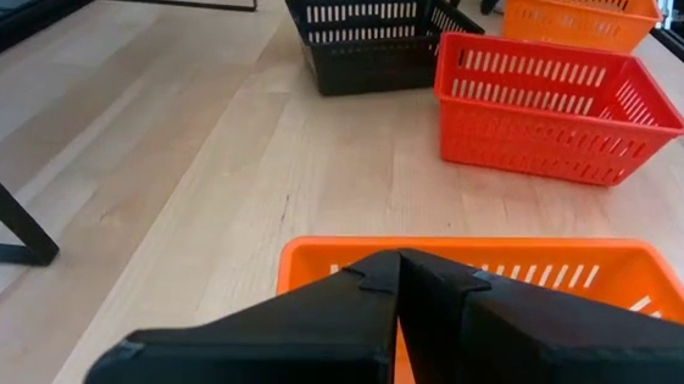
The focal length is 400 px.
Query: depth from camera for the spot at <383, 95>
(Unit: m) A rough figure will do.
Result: It's about 0.35 meters away.
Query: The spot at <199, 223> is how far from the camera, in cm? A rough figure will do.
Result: It's about 23 centimeters away.
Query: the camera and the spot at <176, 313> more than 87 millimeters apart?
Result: yes
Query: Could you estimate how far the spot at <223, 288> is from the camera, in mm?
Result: It's 201 millimeters away.
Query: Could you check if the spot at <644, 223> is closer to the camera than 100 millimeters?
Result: no
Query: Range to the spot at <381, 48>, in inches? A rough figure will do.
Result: Looks like 13 inches.
